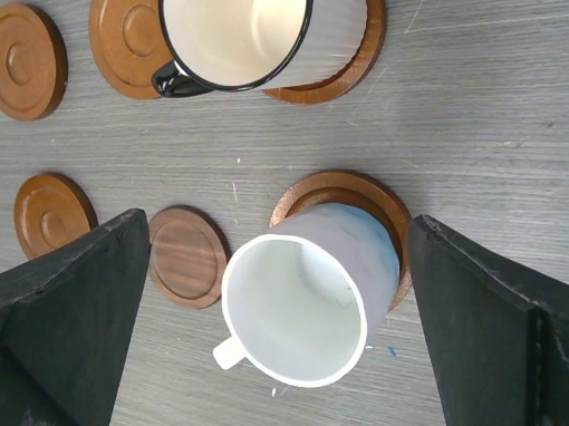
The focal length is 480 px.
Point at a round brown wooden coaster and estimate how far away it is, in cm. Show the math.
Pixel: (189, 242)
Edges: (187, 307), (189, 208)
Span in pixels = √((189 − 187)² + (307 − 208)²) = 99 px
True span ≈ 8.8 cm
Distance from the camera = focal length × true span / span in pixels = 480 × 8.8 / 99 = 42.7 cm
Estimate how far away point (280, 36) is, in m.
0.326
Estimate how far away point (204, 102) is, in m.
0.379
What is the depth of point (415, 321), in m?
0.333
